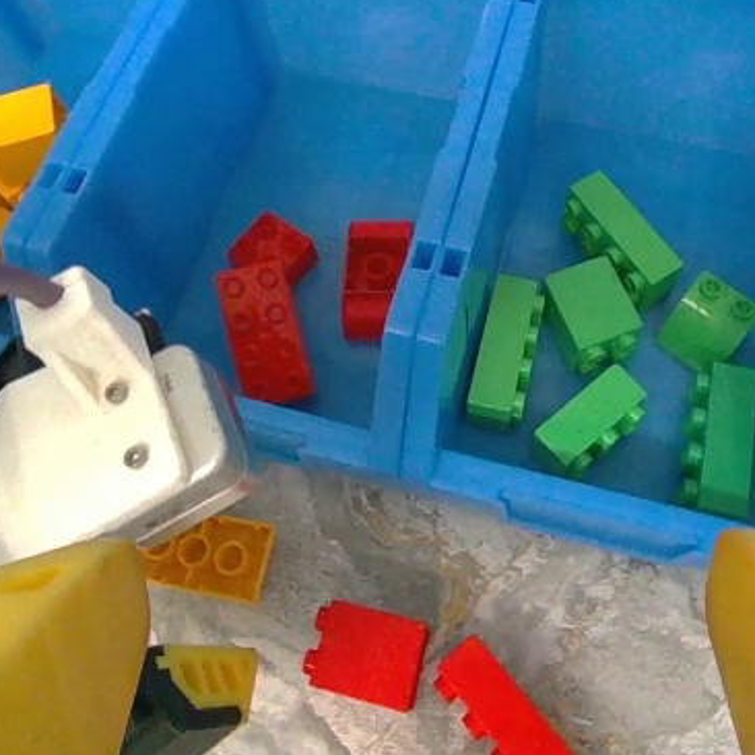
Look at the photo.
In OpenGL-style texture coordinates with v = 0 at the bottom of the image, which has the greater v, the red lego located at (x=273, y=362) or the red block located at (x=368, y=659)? The red lego.
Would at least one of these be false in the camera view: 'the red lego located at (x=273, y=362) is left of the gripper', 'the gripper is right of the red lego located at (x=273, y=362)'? No.
